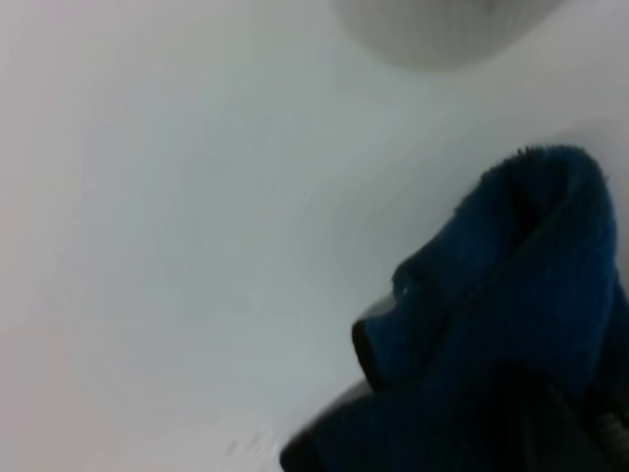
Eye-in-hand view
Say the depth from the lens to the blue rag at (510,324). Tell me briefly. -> 11.4 cm.
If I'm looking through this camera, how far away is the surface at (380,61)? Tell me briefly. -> About 14.7 cm from the camera.
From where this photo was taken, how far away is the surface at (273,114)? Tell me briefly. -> Around 15.0 cm.
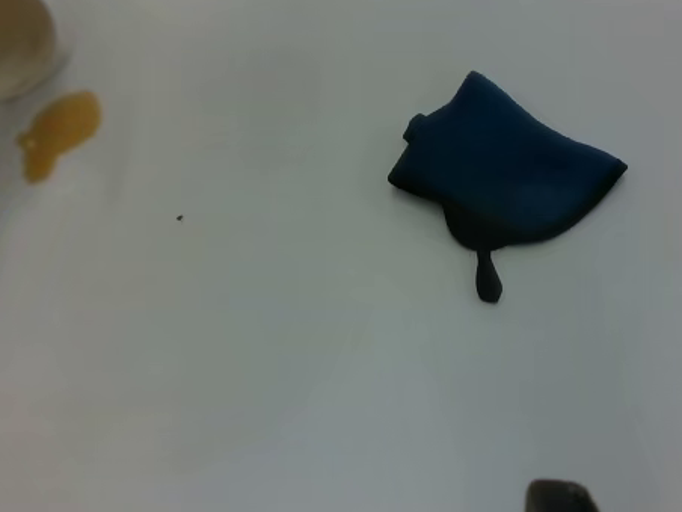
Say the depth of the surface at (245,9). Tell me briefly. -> 70.9 cm.
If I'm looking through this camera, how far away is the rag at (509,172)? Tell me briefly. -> About 58.5 cm from the camera.
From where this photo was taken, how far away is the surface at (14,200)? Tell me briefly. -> Around 62.4 cm.
